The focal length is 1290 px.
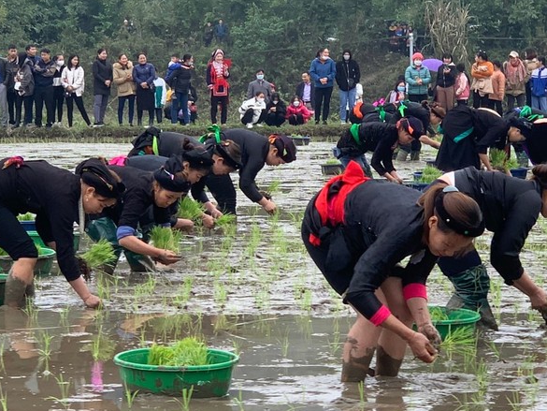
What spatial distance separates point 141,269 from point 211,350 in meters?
3.76

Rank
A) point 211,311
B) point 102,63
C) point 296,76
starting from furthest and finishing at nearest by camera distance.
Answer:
point 296,76
point 102,63
point 211,311

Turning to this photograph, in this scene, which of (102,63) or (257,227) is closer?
(257,227)

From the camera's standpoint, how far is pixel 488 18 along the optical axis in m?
45.9

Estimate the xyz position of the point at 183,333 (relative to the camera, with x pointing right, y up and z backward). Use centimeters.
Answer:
(-53, -76, -765)

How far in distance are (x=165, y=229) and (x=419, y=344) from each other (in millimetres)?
4352

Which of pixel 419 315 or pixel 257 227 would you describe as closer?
pixel 419 315

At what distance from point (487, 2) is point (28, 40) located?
16.5 metres

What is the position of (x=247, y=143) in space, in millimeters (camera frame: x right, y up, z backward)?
(-233, 550, -11527)

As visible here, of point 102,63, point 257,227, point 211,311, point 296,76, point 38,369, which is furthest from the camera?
point 296,76

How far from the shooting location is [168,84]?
1119 inches

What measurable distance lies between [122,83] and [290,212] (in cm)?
1399

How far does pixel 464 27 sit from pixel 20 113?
787 inches

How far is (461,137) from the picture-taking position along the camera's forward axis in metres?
12.9

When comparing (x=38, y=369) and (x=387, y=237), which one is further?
(x=38, y=369)

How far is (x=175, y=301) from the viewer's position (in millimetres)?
8627

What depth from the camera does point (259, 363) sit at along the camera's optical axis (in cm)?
693

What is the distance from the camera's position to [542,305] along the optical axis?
7.51m

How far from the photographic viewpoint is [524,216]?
6.77 metres

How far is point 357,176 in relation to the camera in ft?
20.8

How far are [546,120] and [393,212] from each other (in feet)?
22.8

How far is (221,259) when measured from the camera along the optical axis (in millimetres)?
10495

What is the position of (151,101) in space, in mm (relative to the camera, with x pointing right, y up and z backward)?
(-2561, 2169, -27097)
